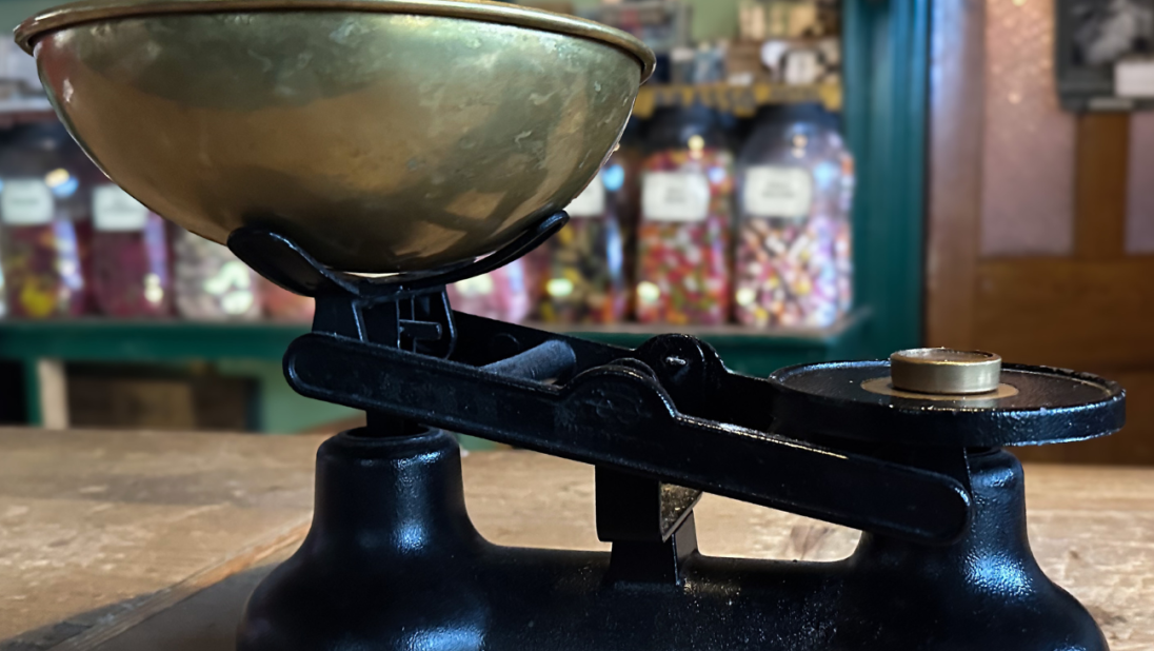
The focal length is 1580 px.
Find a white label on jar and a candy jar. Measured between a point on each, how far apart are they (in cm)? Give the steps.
White label on jar: at (778, 192), depth ≈ 166.3 cm
Candy jar: at (792, 220), depth ≈ 167.3 cm
Difference across the image ≈ 3.4 cm
Depth difference = 167.3 - 166.3 = 1.0 cm
Distance = √(difference across the image² + depth difference²) = √(3.4² + 1.0²) = 3.5 cm
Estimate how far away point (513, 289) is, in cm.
173.0
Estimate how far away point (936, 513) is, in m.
0.852
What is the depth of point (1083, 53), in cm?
176.9
